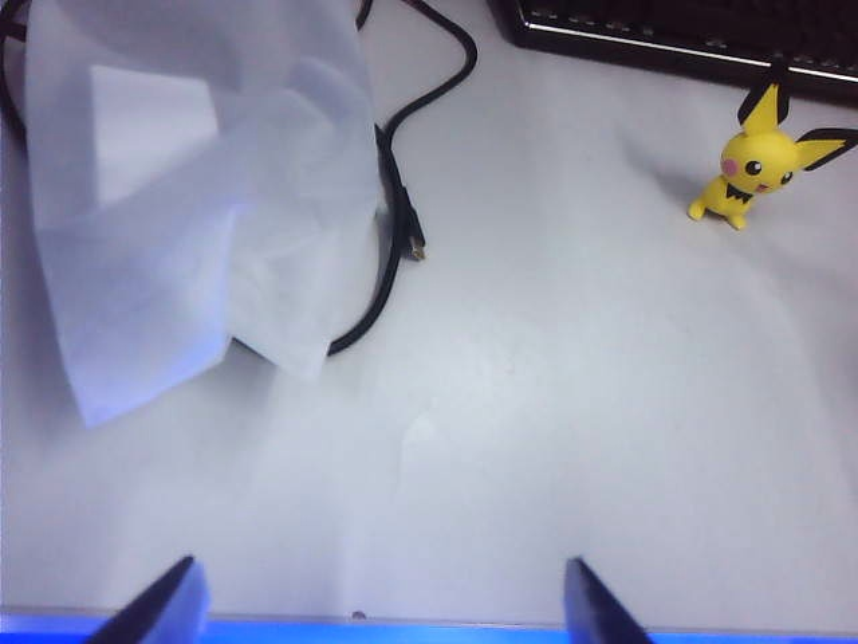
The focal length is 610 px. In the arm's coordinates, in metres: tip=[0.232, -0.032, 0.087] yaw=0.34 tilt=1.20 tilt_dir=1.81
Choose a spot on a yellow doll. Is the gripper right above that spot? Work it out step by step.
Yellow doll: at (760, 157)
Going straight down, the gripper lands: below the image
Offset right in the image ~ 0.161 m
Offset up in the image ~ 0.202 m
Image right, in the arm's axes = (cos(yaw), sin(yaw)) = (cos(0.34), sin(0.34)) = (0.943, 0.333)
Image up, in the arm's axes = (-sin(yaw), cos(yaw)) = (-0.333, 0.943)
Move = offset right * image right + offset up * image up = 0.161 * (0.943, 0.333) + 0.202 * (-0.333, 0.943) = (0.085, 0.244) m
Target = tip + move = (0.232, -0.032) + (0.085, 0.244) = (0.317, 0.212) m
Distance to move = sqrt(0.085**2 + 0.244**2) = 0.258 m
Lined up (within 0.02 m)? 0.258 >= 0.02, so no
